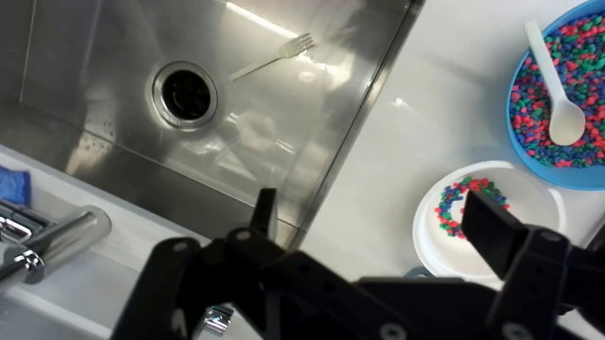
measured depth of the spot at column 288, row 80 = 57.0 centimeters.
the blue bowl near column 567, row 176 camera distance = 34.9 centimeters.
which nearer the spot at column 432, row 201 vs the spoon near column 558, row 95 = The spoon near column 558, row 95.
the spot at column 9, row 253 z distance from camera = 37.8 centimeters.
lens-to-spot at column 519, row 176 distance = 37.1 centimeters.
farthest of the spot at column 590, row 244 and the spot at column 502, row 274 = The spot at column 590, row 244.
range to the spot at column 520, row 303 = 7.7 centimeters.
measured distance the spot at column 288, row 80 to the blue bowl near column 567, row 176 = 39.6 centimeters.
